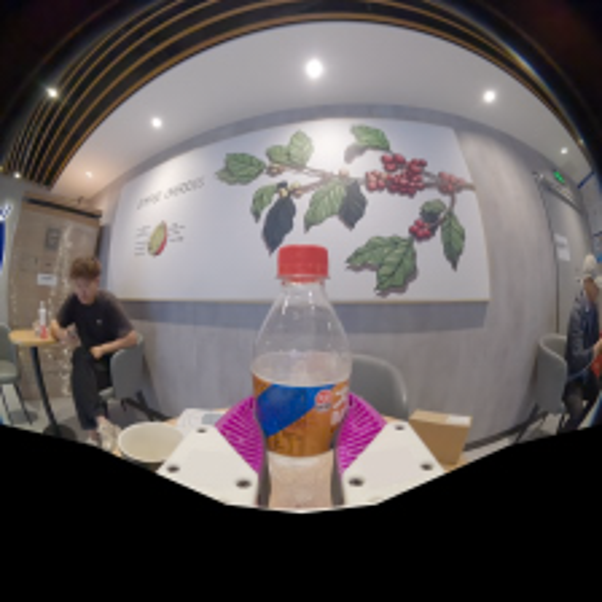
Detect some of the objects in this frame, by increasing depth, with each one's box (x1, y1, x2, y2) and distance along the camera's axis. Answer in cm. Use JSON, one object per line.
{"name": "brown cardboard box", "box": [408, 411, 473, 470], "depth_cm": 28.7}
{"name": "gray chair", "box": [349, 355, 408, 419], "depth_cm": 102.7}
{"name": "gray chair", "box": [99, 333, 153, 419], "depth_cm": 127.7}
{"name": "coffee plant wall picture", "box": [215, 124, 476, 296], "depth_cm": 128.4}

